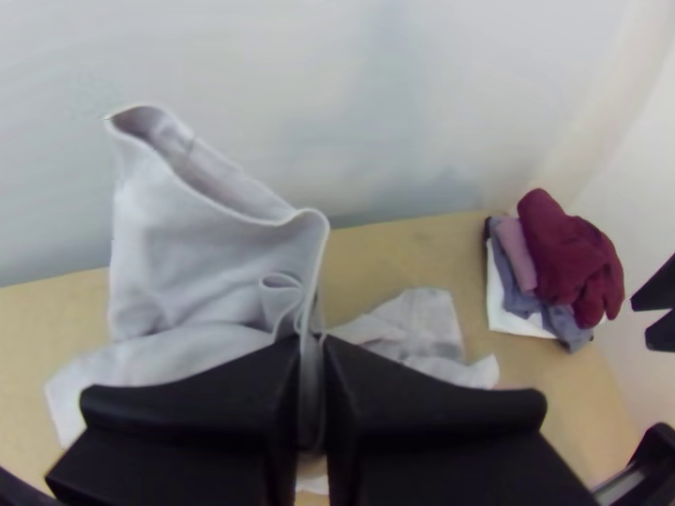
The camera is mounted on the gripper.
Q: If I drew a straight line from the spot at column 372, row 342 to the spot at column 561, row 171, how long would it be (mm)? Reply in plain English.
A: Going straight from the spot at column 372, row 342 to the spot at column 561, row 171 covers 1066 millimeters.
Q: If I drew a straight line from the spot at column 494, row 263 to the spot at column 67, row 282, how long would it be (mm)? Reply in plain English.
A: Going straight from the spot at column 494, row 263 to the spot at column 67, row 282 covers 583 millimeters.
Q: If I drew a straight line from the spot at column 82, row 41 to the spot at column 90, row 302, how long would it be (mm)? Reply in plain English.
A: Going straight from the spot at column 82, row 41 to the spot at column 90, row 302 covers 269 millimeters.
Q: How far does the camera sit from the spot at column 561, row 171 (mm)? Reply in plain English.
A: The camera is separated from the spot at column 561, row 171 by 936 millimeters.
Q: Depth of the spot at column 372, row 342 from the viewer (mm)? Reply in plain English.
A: From where the picture was taken, the spot at column 372, row 342 is about 313 millimeters away.
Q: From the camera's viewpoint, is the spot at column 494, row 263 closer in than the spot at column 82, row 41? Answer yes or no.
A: no
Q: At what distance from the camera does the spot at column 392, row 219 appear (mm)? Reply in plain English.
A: In camera coordinates, the spot at column 392, row 219 has a depth of 615 millimeters.
